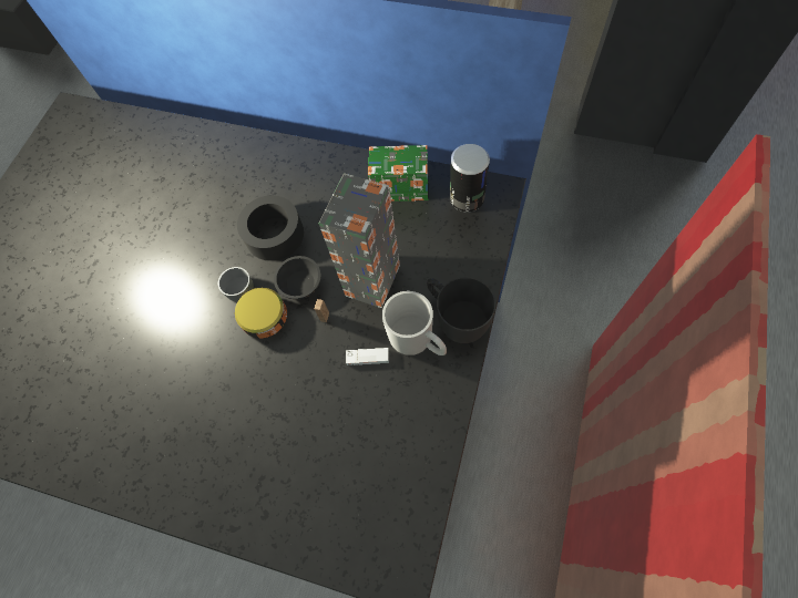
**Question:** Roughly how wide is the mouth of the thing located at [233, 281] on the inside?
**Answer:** 0.05m

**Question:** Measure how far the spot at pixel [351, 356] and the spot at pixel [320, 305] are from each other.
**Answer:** 0.10m

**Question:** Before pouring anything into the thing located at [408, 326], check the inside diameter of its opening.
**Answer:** 0.07m

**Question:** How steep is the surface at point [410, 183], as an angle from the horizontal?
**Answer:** 90°

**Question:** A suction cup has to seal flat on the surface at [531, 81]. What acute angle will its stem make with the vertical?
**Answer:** 90°

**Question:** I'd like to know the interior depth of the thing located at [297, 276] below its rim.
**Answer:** 0.03m

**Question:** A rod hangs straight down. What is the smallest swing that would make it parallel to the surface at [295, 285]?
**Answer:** 90°

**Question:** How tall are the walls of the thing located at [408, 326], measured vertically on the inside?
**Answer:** 0.09m

